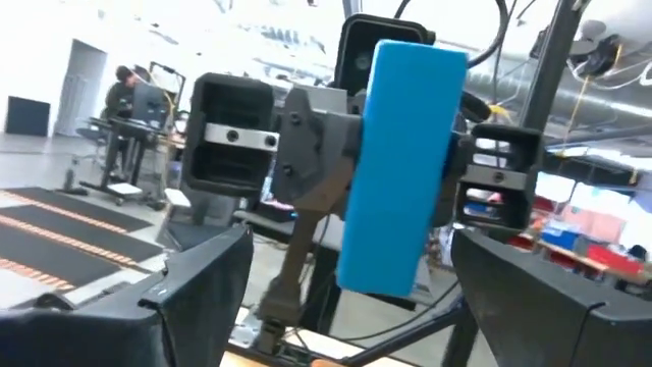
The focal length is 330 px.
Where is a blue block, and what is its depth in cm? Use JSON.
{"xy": [418, 70], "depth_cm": 8.8}
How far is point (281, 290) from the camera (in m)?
0.661
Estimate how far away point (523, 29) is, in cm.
339.6
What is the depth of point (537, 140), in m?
0.174
